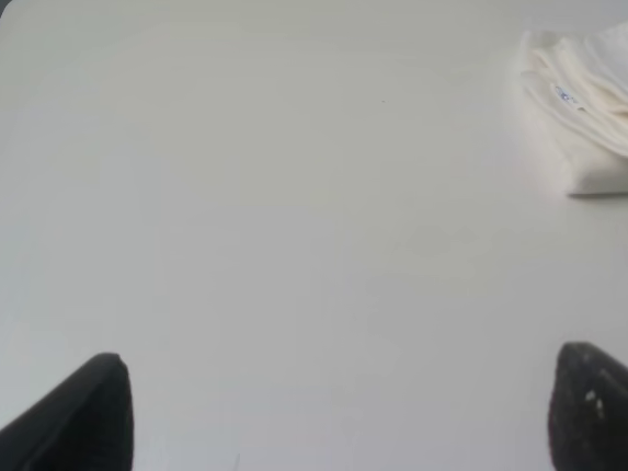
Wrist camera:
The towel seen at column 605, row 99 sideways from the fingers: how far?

208 millimeters to the right, roughly.

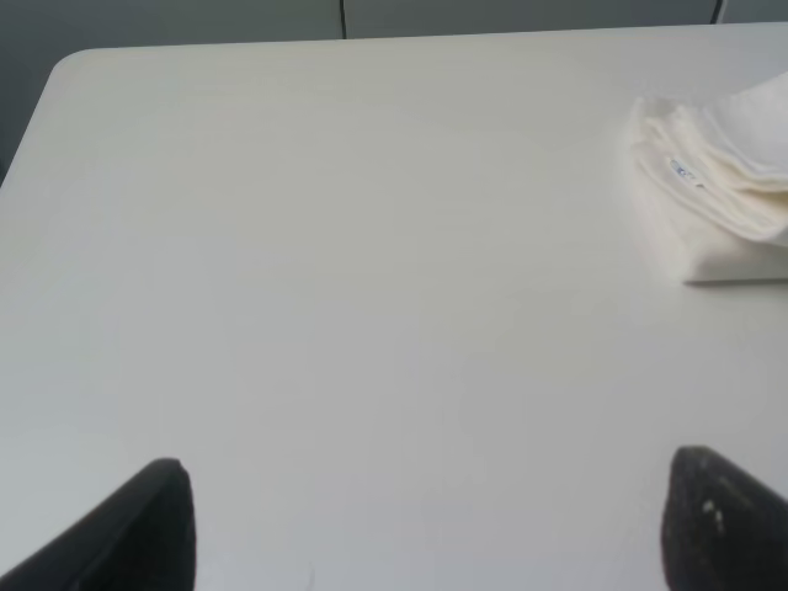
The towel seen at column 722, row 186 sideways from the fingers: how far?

204 millimeters to the right, roughly.

